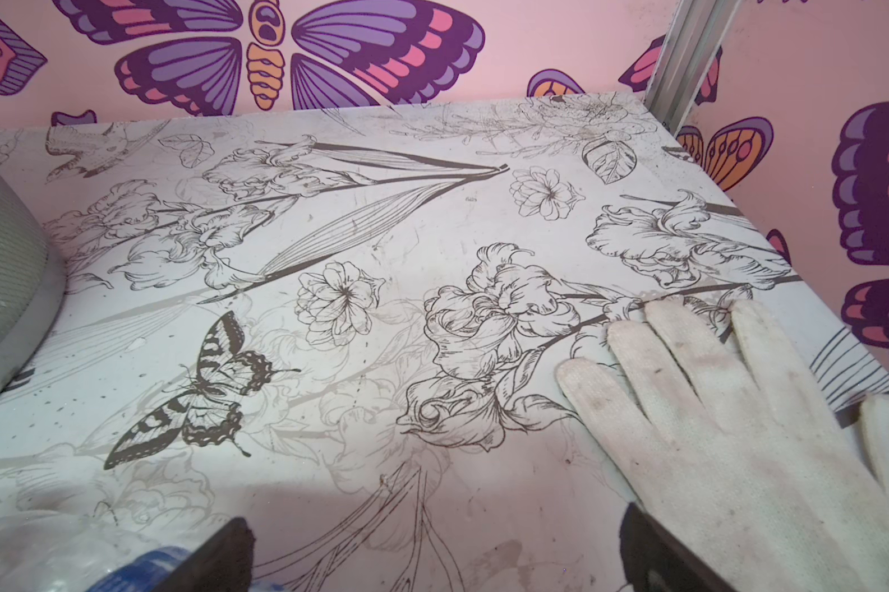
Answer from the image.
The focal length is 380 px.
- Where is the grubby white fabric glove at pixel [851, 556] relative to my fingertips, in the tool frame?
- Right by 164 mm, down by 56 mm and forward by 35 mm
